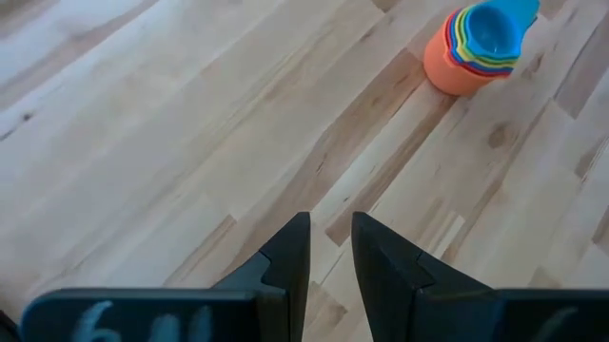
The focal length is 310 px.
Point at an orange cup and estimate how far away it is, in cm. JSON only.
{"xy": [453, 80], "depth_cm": 32.7}
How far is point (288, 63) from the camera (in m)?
0.334
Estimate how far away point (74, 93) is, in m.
0.288
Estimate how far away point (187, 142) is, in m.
0.297
